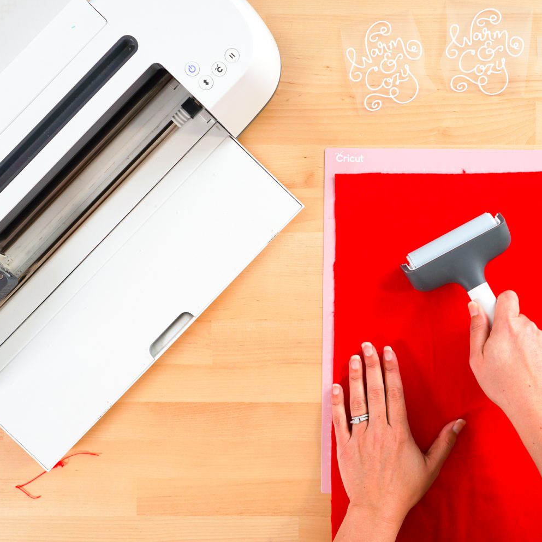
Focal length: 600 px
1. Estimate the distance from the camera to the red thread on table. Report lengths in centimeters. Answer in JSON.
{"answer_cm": 62.2}
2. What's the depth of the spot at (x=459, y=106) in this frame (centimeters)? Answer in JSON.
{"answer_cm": 61.8}
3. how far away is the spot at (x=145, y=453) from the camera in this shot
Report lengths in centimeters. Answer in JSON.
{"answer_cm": 62.3}
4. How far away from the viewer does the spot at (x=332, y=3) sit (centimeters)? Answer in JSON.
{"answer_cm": 61.1}
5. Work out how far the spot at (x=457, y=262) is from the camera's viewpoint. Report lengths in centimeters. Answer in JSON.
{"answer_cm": 57.1}
